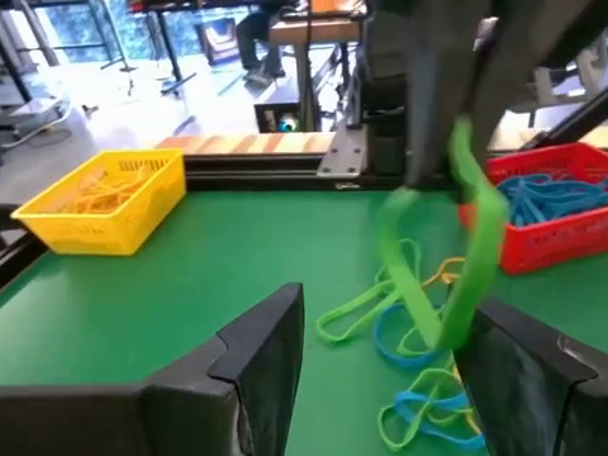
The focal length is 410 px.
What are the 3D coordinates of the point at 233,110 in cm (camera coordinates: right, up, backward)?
(-56.1, 94.8, -338.2)

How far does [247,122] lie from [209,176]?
269.6 centimetres

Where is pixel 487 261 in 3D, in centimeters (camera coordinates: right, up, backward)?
(3.6, -0.7, -7.9)

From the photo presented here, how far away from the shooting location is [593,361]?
0.197 ft

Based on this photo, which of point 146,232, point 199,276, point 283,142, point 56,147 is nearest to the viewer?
point 199,276

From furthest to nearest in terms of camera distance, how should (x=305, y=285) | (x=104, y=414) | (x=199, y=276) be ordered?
1. (x=199, y=276)
2. (x=305, y=285)
3. (x=104, y=414)

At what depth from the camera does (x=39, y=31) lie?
3.75m

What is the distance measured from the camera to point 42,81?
12.893 feet

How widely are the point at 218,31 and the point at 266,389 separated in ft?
13.46

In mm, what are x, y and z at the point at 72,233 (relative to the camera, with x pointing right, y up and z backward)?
(-221, -6, -411)

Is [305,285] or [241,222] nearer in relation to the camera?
[305,285]

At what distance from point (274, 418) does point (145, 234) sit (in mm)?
402

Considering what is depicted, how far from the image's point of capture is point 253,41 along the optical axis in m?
3.60

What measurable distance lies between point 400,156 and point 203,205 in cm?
23.6

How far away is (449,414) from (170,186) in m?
0.38

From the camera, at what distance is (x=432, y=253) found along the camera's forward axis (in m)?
0.37

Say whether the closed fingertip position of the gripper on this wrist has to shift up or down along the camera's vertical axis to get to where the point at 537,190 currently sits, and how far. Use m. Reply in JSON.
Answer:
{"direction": "up", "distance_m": 0.055}

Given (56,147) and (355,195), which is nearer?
(355,195)

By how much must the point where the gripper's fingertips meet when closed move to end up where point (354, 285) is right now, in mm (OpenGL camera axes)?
(24, -29, -237)

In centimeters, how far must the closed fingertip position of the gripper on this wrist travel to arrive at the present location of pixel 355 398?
17.5

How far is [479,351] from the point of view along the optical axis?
8.3cm

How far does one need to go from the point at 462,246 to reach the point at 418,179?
295mm

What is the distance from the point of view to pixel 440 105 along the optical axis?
0.10 meters

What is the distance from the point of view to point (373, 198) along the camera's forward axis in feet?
1.51

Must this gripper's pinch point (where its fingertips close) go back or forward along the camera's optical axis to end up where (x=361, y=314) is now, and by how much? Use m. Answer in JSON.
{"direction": "forward", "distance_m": 0.206}

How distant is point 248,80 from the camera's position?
3.67 meters

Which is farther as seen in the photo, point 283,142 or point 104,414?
point 283,142
